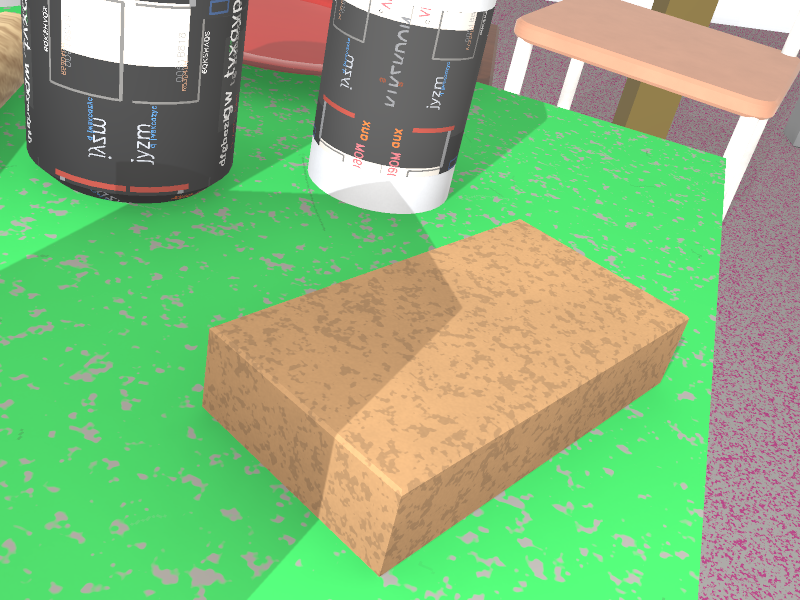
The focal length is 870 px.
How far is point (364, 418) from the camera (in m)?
0.180
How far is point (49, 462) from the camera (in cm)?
18.6
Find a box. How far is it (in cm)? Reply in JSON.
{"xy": [434, 381], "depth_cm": 19.5}
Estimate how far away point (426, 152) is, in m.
0.305
